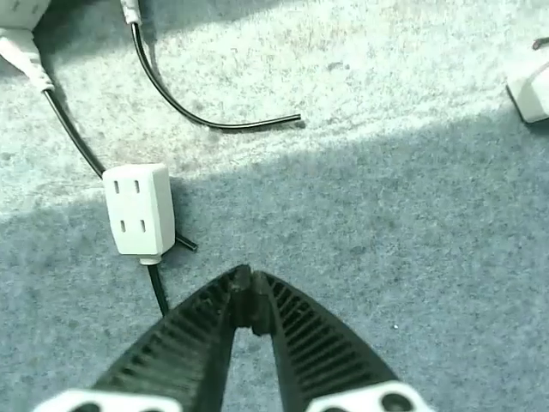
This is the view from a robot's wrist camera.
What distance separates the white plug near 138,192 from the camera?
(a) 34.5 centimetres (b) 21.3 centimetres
b
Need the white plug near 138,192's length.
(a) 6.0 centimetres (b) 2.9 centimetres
a
